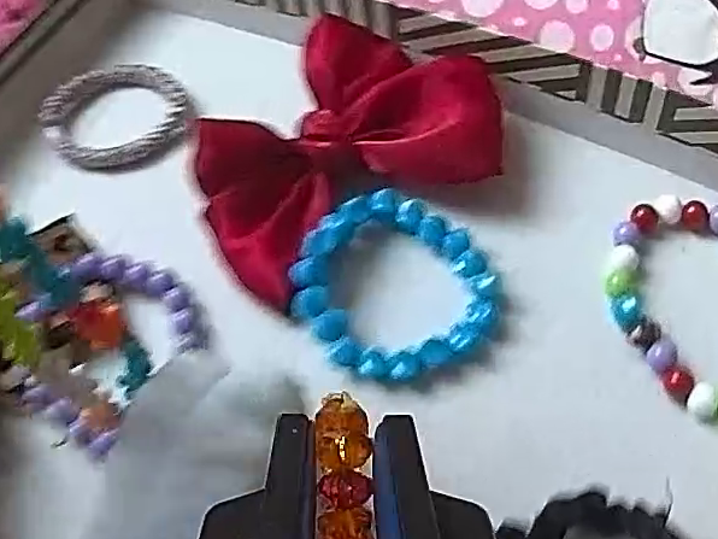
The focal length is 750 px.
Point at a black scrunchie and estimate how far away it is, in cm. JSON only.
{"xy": [564, 513], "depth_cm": 17.8}
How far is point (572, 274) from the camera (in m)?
0.225
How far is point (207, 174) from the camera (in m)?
0.243
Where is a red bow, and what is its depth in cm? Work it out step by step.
Pixel: (390, 116)
Opposite edges: (207, 223), (470, 56)
Apparent size = sqrt((470 - 207)**2 + (223 - 56)**2) = 312 px
True size ~ 10.5 cm
Depth = focal length * true size / apparent size = 750 * 10.5 / 312 = 25.2 cm
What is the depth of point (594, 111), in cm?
23.7
